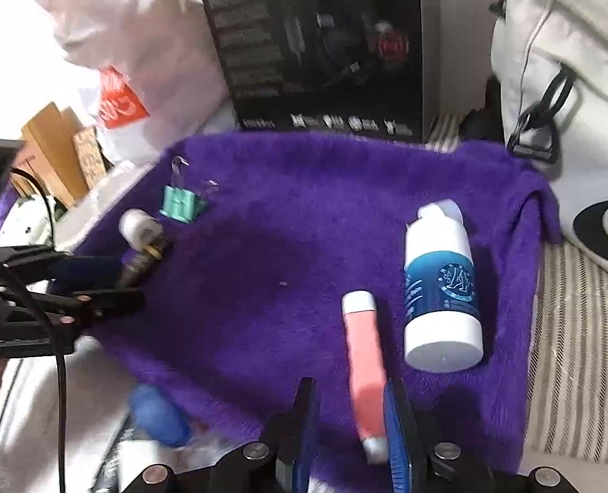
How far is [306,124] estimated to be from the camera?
0.333 meters

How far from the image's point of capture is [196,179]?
315mm

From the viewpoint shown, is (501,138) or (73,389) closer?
(73,389)

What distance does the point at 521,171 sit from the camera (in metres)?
0.172

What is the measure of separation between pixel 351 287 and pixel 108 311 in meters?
0.153

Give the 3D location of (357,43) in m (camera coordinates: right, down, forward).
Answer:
(0.037, -0.176, 0.243)

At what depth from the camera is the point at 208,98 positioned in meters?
0.346

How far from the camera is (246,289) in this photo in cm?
20.8

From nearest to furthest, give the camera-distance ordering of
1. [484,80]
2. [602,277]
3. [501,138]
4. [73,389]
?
1. [602,277]
2. [73,389]
3. [501,138]
4. [484,80]

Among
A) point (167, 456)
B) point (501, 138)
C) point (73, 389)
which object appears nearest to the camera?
point (167, 456)

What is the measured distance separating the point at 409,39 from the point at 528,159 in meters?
0.135

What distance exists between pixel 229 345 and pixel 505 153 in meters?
0.214

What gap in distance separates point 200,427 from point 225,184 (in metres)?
0.211

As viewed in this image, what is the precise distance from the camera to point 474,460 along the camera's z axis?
0.195 feet

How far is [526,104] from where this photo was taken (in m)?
0.157

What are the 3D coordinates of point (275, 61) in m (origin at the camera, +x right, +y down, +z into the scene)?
(-0.033, -0.182, 0.288)

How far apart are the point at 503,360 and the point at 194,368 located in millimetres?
162

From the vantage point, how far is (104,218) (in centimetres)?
27.0

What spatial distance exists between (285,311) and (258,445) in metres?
0.115

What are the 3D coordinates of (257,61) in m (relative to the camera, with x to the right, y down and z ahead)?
(-0.053, -0.188, 0.297)

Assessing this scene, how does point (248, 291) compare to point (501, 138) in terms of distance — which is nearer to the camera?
point (248, 291)

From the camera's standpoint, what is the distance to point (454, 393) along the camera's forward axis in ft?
0.435

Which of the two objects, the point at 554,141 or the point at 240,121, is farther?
the point at 240,121
